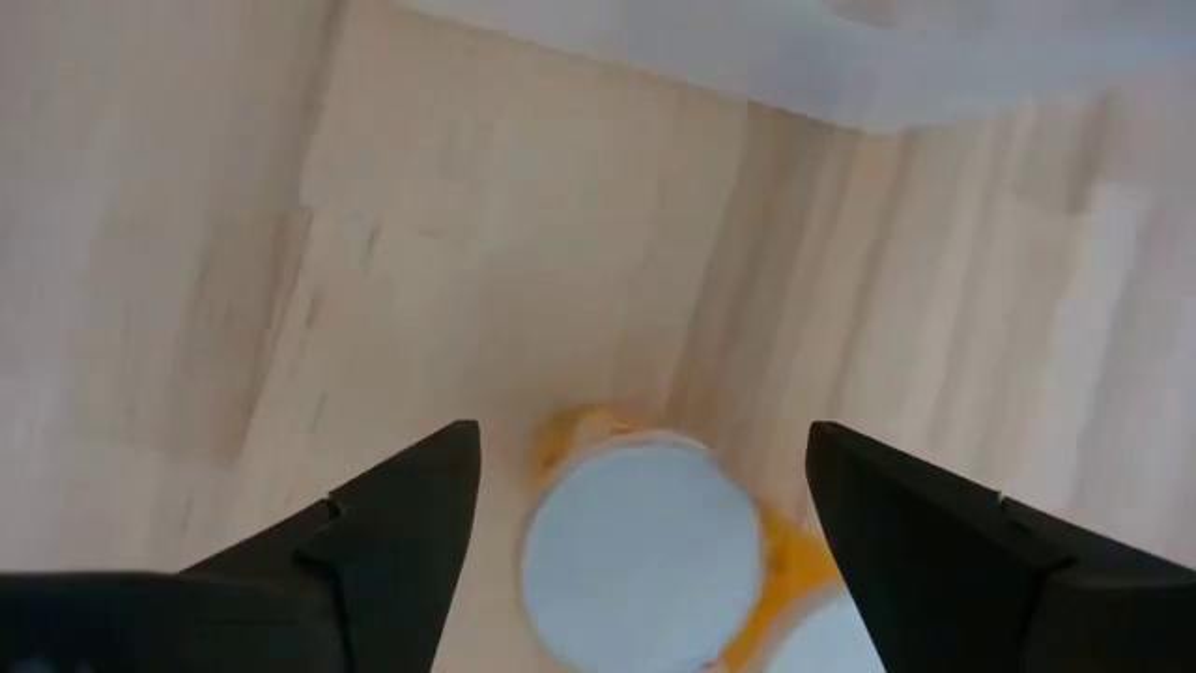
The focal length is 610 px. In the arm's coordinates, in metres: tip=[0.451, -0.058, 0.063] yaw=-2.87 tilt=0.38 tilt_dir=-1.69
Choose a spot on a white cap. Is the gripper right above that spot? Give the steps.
White cap: pixel (641, 544)
Spot straight below the gripper: (654, 442)
Error right in the image ≈ -0.002 m
Error up in the image ≈ -0.018 m
Image right, in the arm's axes = (cos(yaw), sin(yaw)) = (cos(-2.87), sin(-2.87)) = (-0.963, -0.268)
Image up, in the arm's axes = (-sin(yaw), cos(yaw)) = (0.268, -0.963)
Move = error right · image right + error up · image up = -0.002 · (-0.963, -0.268) + (-0.018) · (0.268, -0.963) = (-0.003, 0.018) m
New position = tip + move = (0.451, -0.058) + (-0.003, 0.018) = (0.448, -0.040) m
Length of the move = √((-0.003)² + 0.018²) = 0.018 m
Lined up (within 0.02 m)? 0.018 < 0.02, so yes
